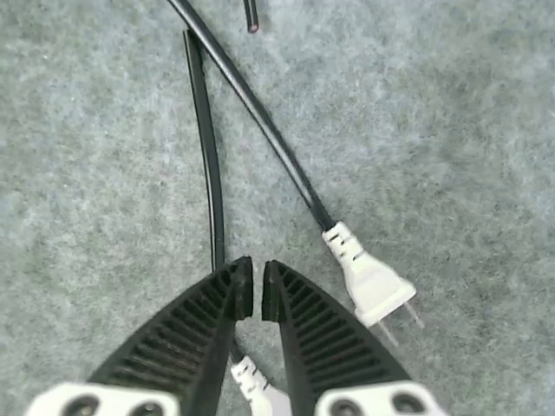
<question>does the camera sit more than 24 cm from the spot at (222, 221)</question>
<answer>No.</answer>
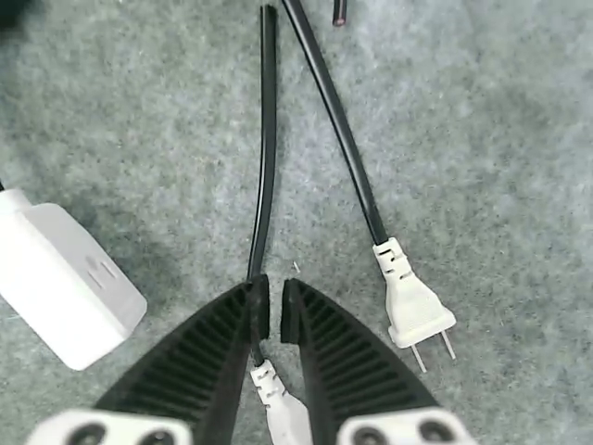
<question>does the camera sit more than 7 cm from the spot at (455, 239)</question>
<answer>Yes.</answer>
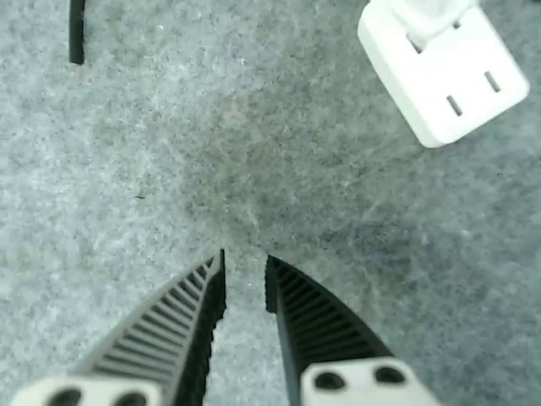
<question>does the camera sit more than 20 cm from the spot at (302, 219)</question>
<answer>No.</answer>
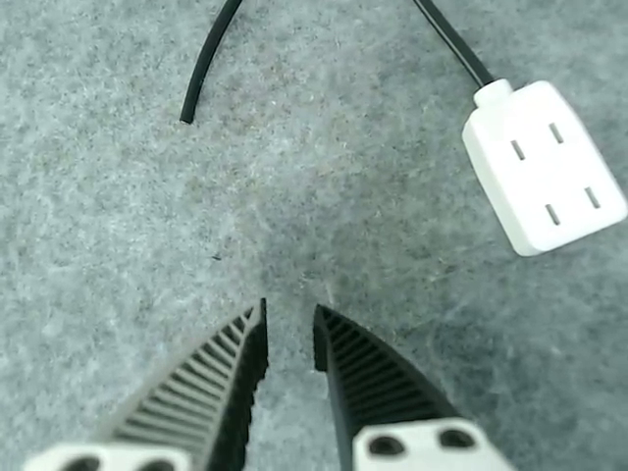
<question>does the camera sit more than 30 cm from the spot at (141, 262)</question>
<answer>No.</answer>
